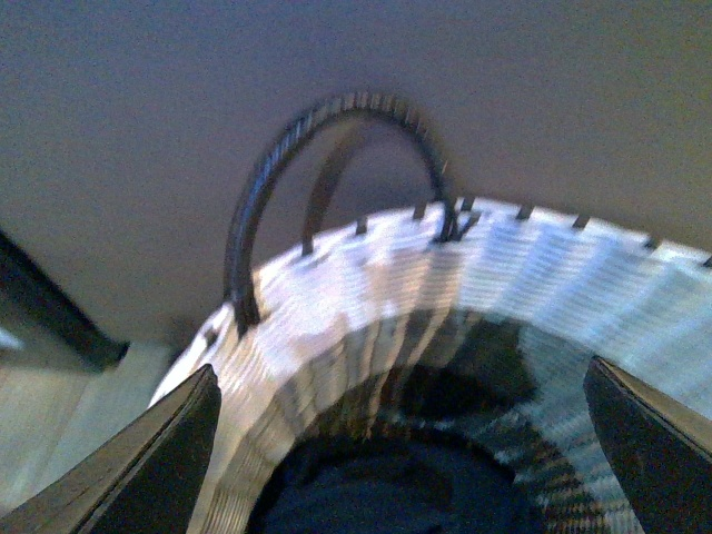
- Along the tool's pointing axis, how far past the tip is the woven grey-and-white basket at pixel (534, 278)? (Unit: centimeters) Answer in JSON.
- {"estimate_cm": 18.4}
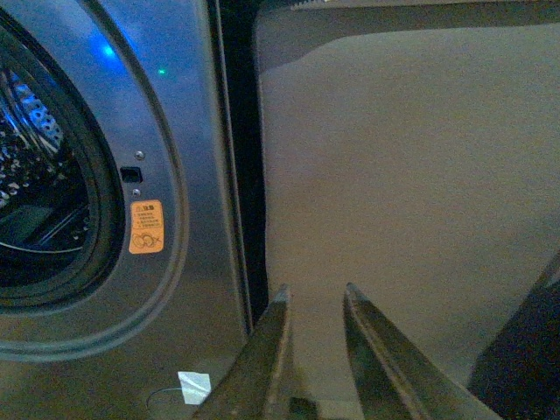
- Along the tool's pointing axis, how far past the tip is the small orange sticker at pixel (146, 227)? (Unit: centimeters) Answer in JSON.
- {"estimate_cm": 21.7}
